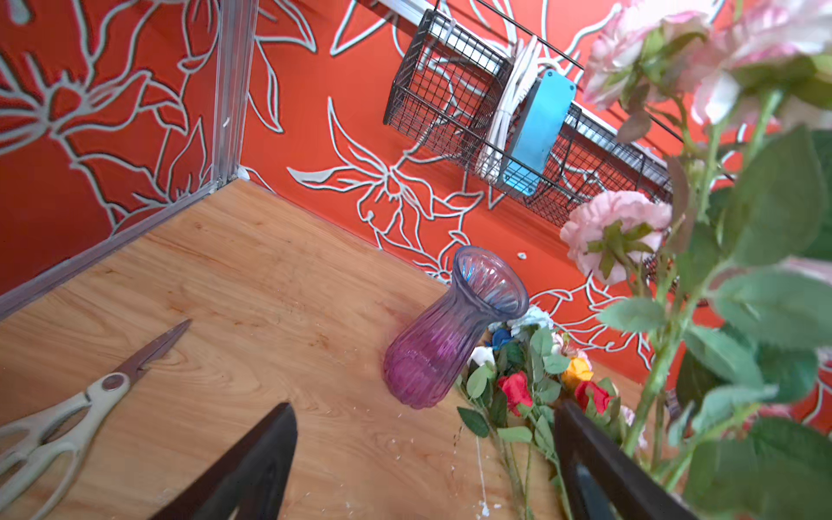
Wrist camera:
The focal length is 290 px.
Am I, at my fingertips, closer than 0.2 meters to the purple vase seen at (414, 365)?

No

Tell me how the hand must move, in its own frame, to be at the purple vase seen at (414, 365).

Left: 0.007 meters, down: 0.208 meters and forward: 0.216 meters

